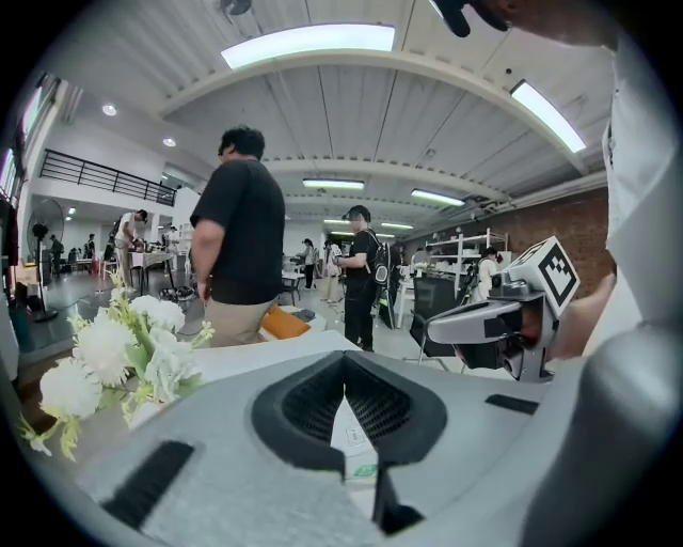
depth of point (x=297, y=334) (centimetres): 169.1
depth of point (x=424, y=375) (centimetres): 6.7
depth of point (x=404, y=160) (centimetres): 235.6
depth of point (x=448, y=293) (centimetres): 151.7
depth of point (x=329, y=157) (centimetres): 251.4
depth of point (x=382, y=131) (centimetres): 175.7
